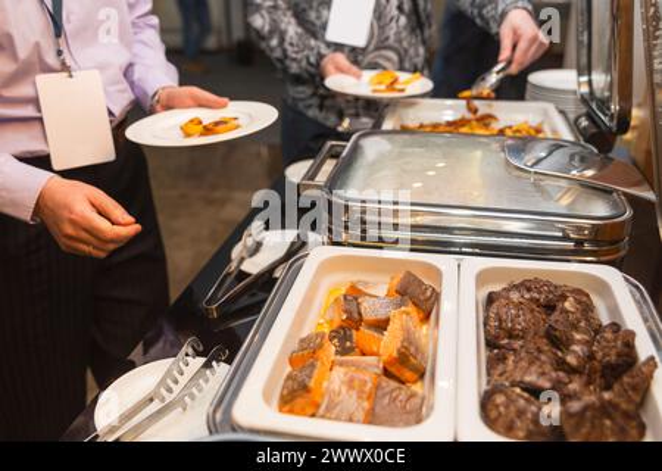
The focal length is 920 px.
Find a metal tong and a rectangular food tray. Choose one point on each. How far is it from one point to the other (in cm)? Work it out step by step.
Metal tong: pixel (155, 393), depth: about 118.6 cm
Rectangular food tray: pixel (305, 321), depth: about 129.7 cm
Gap in the image plane: about 20.7 cm
Depth gap = 129.7 - 118.6 = 11.1 cm
Total distance = sqrt(gap in the image plane^2 + depth gap^2) = sqrt(20.7^2 + 11.1^2) = 23.5 cm
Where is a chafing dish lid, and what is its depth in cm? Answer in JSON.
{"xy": [459, 178], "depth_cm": 153.6}
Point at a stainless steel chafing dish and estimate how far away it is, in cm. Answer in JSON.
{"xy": [465, 199], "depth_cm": 145.8}
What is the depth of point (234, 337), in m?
1.353
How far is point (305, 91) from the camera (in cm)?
229.6
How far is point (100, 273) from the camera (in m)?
1.938
